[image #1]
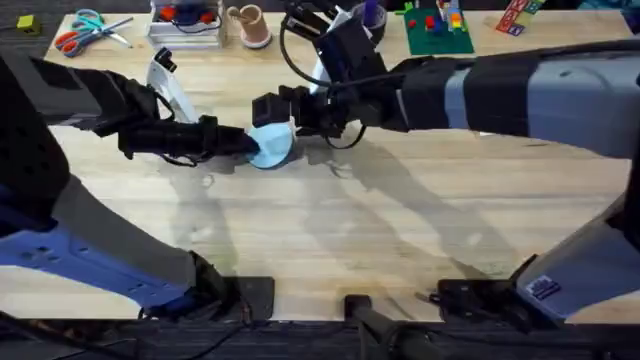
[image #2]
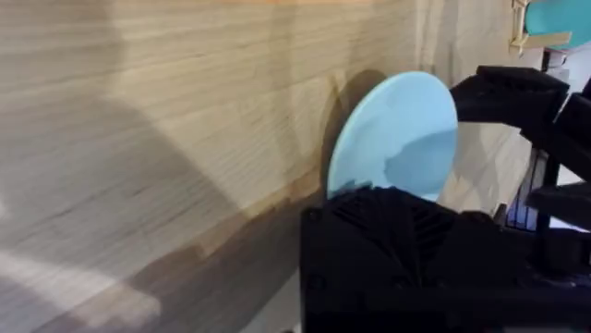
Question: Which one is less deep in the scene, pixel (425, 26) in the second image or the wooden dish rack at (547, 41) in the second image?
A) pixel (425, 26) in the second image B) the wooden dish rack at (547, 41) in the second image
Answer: A) pixel (425, 26) in the second image

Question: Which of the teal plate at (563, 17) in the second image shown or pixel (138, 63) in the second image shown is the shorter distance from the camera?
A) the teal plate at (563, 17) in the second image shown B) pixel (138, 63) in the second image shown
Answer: B) pixel (138, 63) in the second image shown

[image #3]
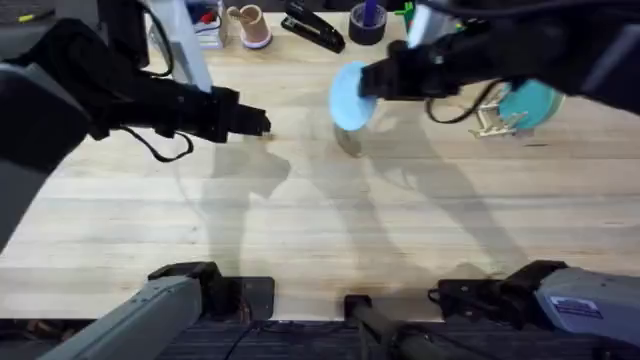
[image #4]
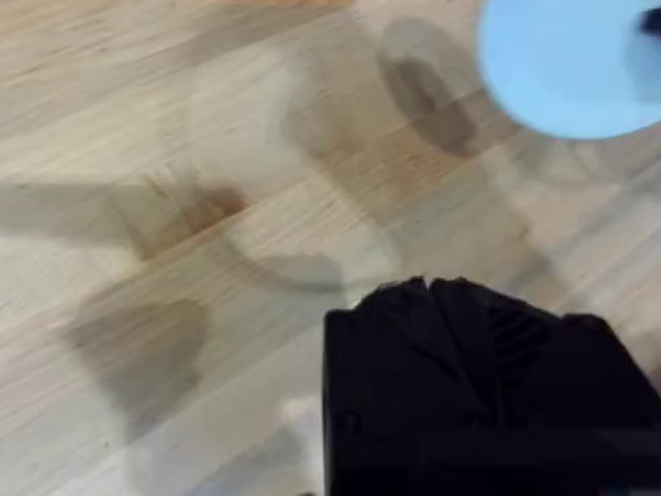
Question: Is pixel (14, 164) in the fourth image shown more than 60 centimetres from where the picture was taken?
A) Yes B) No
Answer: B) No

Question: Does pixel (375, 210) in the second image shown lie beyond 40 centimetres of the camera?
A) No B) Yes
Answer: A) No

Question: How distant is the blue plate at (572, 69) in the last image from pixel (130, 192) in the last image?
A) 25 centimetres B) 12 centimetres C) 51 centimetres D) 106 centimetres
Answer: A) 25 centimetres

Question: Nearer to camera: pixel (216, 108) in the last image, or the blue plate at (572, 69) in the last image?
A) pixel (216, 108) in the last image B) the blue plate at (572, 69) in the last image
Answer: B) the blue plate at (572, 69) in the last image

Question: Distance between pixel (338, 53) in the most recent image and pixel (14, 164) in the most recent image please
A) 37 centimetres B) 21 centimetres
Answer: B) 21 centimetres

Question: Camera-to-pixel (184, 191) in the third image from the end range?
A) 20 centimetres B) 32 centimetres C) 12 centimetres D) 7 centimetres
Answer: C) 12 centimetres

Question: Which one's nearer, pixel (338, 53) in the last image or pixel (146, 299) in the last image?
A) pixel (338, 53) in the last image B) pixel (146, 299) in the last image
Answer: B) pixel (146, 299) in the last image

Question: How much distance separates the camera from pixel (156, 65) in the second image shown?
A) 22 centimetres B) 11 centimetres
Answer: B) 11 centimetres

